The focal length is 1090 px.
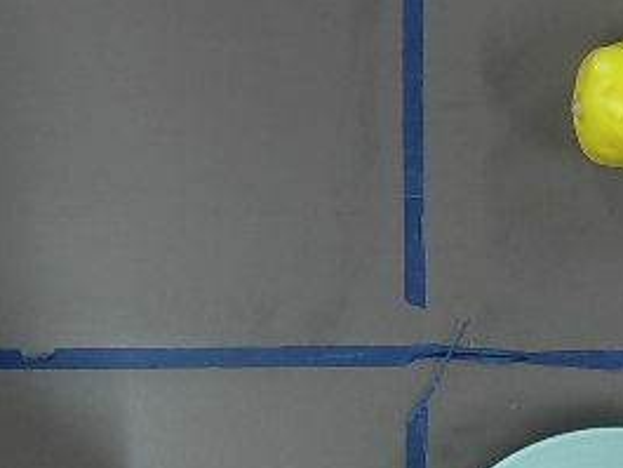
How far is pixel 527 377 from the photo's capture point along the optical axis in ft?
1.732

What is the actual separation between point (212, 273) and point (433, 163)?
12.0 cm

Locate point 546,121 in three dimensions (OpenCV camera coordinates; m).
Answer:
(0.113, -0.054, 0.526)

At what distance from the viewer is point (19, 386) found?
53.5 cm

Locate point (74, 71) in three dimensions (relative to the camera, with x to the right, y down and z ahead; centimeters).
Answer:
(-11.4, -7.8, 53.2)

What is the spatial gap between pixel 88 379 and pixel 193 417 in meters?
0.055

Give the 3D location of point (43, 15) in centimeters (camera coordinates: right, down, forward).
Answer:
(-12.9, -10.5, 53.2)

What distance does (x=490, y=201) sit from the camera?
0.527m

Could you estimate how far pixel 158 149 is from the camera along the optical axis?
20.92 inches

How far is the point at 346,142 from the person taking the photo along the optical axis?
52.9cm

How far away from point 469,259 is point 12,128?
0.752 ft

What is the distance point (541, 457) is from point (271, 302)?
14.9 cm

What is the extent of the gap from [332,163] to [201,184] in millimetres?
64

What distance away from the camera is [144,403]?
1.750 ft

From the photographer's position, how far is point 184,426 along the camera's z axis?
533 mm

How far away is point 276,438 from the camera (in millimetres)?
532

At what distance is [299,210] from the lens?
0.530 metres

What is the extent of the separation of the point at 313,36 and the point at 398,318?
0.142 metres
